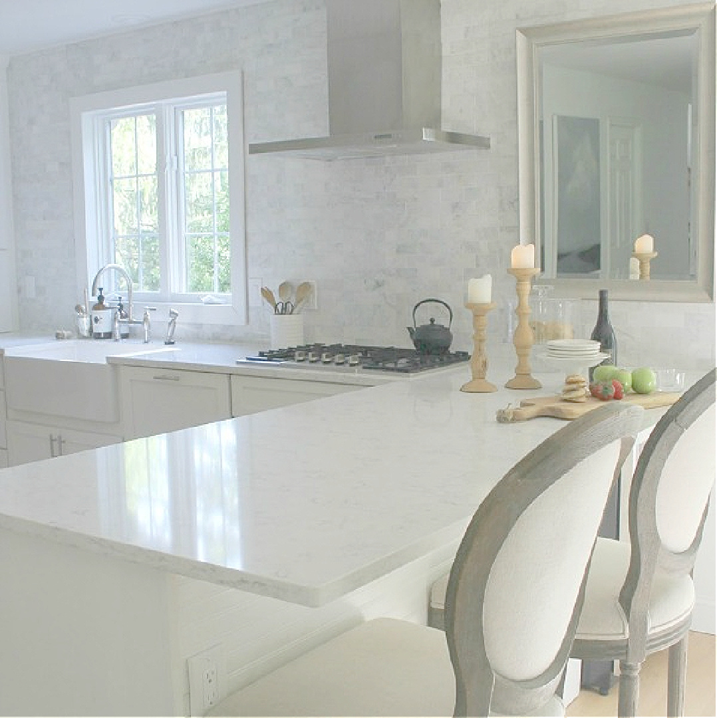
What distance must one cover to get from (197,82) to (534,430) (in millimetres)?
3184

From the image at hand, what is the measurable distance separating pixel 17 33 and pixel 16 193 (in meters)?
1.00

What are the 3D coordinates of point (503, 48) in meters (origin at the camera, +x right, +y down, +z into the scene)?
(0.57, -1.23, 3.93)

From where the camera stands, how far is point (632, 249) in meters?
3.67

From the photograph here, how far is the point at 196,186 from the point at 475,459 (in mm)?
3487

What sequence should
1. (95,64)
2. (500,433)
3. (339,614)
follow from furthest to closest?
(95,64)
(500,433)
(339,614)

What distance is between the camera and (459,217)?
13.6 feet

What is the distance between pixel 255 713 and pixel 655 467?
2.74 feet

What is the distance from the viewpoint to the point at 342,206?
178 inches

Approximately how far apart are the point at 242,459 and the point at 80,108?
156 inches

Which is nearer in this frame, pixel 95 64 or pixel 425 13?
pixel 425 13

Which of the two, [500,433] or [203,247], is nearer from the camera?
[500,433]

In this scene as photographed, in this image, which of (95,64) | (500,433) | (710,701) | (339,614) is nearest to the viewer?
(339,614)

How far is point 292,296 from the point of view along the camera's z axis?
4723 millimetres

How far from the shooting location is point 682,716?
2250mm

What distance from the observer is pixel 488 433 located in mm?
2350

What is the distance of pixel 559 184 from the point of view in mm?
3840

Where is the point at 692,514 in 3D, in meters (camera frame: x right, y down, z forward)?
(0.67, 0.31, 1.99)

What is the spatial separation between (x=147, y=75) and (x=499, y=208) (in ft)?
7.13

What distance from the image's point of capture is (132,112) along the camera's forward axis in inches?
210

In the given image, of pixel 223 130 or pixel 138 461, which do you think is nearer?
pixel 138 461

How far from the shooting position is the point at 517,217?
3.98 m

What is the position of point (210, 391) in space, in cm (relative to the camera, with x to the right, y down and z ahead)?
(-61, 14, 409)
